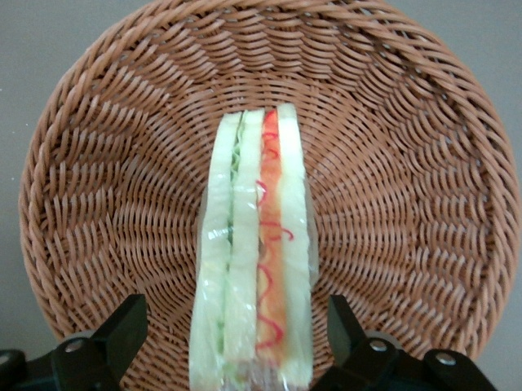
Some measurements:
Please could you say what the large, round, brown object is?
It is a woven wicker basket.
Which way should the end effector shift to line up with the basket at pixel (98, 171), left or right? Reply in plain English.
Left!
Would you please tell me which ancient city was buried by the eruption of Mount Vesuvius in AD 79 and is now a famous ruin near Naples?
Pompeii
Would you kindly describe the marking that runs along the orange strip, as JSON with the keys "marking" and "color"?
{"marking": "squiggly line", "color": "red"}
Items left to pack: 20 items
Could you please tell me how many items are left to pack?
20 items
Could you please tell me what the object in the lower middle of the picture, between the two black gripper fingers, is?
It is a sandwich in clear plastic wrapping.
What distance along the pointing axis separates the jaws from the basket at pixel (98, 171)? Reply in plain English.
6.1 cm.
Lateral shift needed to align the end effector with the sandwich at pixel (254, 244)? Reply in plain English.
Maybe 0.8 cm right.
